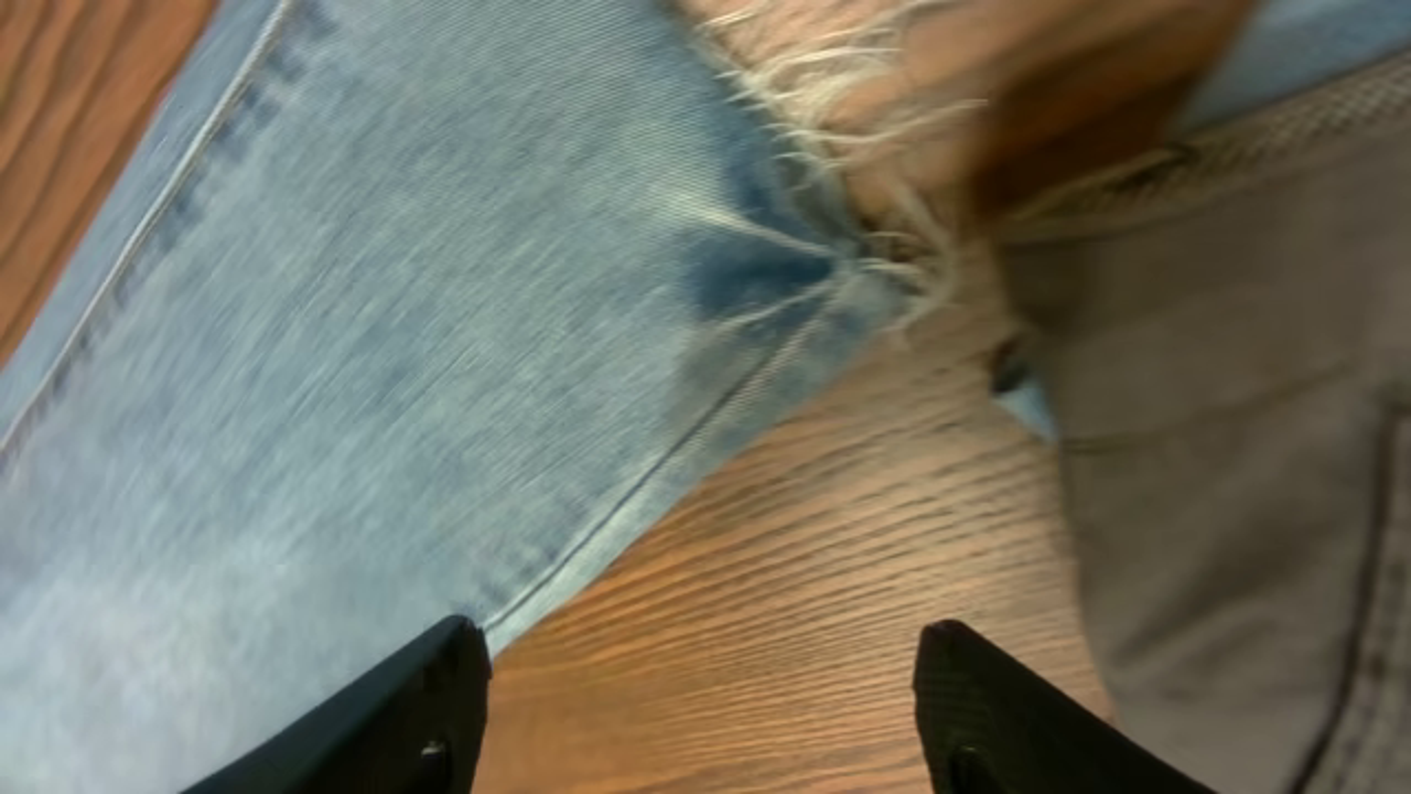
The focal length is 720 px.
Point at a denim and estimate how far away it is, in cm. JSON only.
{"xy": [468, 279], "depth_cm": 15.9}
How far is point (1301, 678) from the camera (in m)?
0.121
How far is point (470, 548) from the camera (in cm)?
20.2
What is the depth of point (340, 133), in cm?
15.1
